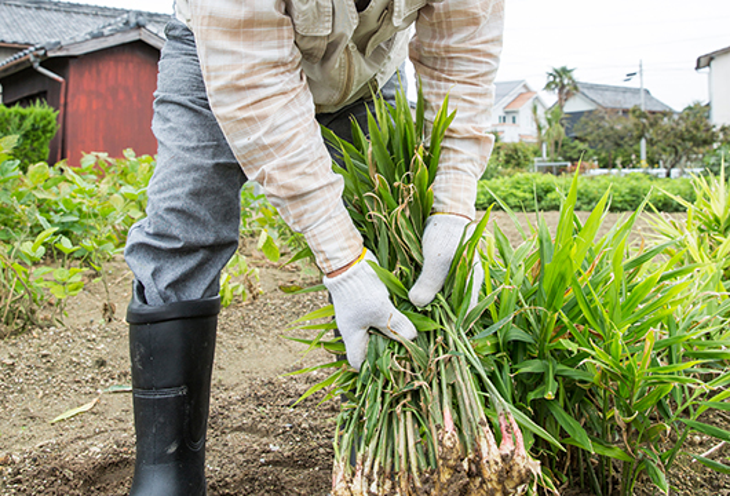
[request] In the real world, how wide is the white work glove at pixel (365, 309), in m? A rough figure will do. Return JSON.
[reply] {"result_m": 0.1}
[request] Straight-line distance, the white work glove at pixel (365, 309) to the pant leg at pixel (185, 186), in m? A rough figure will do. Return JSON.
[reply] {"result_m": 0.4}
